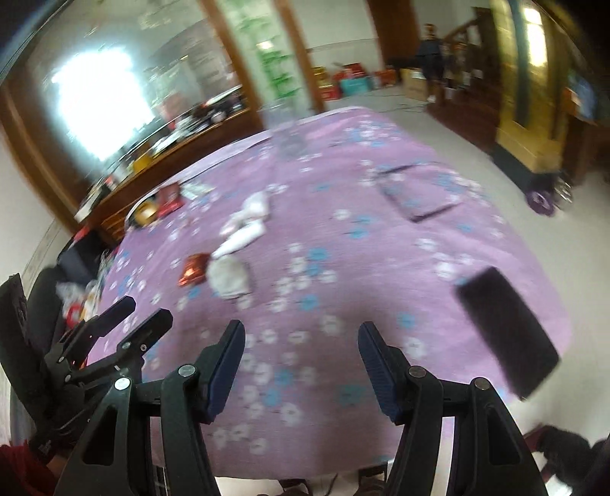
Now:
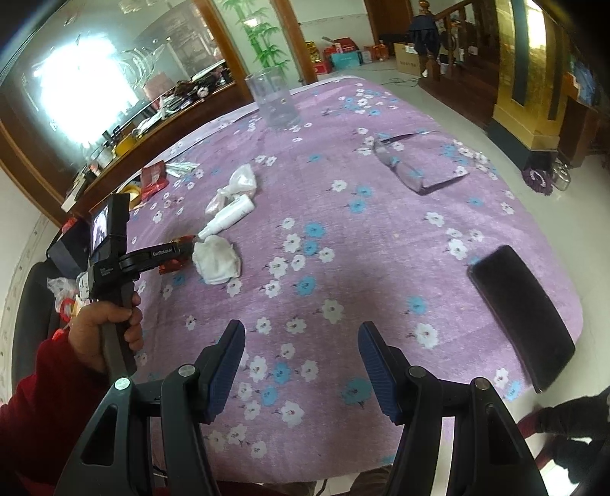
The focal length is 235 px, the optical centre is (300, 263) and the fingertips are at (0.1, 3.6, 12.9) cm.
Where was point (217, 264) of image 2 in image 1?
[229, 281]
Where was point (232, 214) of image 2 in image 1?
[244, 237]
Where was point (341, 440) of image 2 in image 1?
[336, 438]
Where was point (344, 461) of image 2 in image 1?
[338, 459]
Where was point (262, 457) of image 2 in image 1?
[262, 453]
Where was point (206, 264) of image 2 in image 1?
[219, 280]
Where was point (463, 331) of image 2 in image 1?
[447, 344]
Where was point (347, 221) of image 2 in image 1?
[348, 247]
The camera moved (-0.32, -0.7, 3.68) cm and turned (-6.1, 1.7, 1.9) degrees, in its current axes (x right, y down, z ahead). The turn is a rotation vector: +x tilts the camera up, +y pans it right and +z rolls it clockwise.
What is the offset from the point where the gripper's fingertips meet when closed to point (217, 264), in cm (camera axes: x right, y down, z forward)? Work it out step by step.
Match in image 1: (229, 281)
Lens distortion: small
Corrected for the turn = (229, 281) rotated by (6.1, -1.7, -1.9) degrees = (222, 258)
Shift in y = 258 - 264 = -6 px, too small to triangulate
Depth by eye ≈ 29.0 cm
Right of the camera ≈ -10.8 cm
Down from the camera ≈ 0.1 cm
From the fingertips = (right, down, depth) - fingertips = (-10.8, 0.1, 29.0) - (0.1, 3.6, 12.9) = (-10.9, -3.5, 16.1) cm
Between the fingers? no
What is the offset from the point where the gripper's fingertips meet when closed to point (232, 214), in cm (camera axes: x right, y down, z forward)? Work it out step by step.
Match in image 1: (244, 237)
Lens distortion: small
Corrected for the turn = (244, 237) rotated by (6.1, -1.7, -1.9) degrees = (234, 213)
Shift in x = 234 - 232 = 2 px, too small to triangulate
Depth by eye ≈ 34.4 cm
Right of the camera ≈ -10.5 cm
Down from the camera ≈ -7.5 cm
From the fingertips = (right, down, depth) - fingertips = (-10.5, -7.5, 34.4) - (0.1, 3.6, 12.9) = (-10.6, -11.1, 21.5) cm
Between the fingers? no
